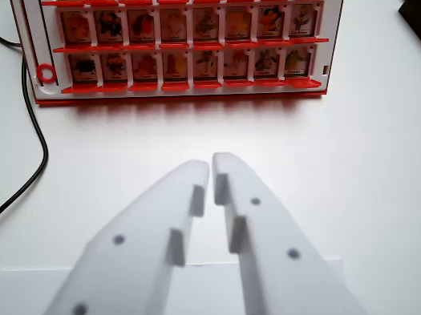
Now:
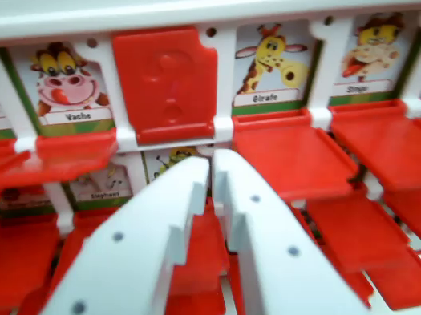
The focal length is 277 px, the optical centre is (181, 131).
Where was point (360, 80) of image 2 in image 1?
out of view
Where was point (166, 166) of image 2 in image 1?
[200, 22]
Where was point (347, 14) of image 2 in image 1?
out of view
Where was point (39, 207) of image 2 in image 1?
[146, 41]
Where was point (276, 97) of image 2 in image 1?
out of view
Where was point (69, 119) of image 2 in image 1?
out of view
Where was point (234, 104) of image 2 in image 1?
out of view
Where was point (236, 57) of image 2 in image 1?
out of view
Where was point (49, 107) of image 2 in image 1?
out of view
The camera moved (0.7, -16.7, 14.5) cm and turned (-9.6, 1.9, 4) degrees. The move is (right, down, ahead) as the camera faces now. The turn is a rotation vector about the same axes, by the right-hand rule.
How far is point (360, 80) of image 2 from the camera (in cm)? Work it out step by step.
Same point in image 1: out of view, so can't triangulate
Depth ≈ 9.1 cm
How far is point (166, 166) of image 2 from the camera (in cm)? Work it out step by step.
Same point in image 1: (200, 22)
Lens distortion: small
With the camera's turn undone = (200, 22) rotated by (9.6, -1.9, -4) degrees = (182, -37)
Shift in y = -37 - 166 = -203 px
Pixels from centre = -37 - 131 = -168 px
Depth = (focal length × move down - pixels from centre × move ahead) / shift = (277 × (-16.7) - (-168) × 14.5) / (-203) = (-4625.9 - (-2436)) / (-203) = -2189.9 / (-203) = 10.8 cm
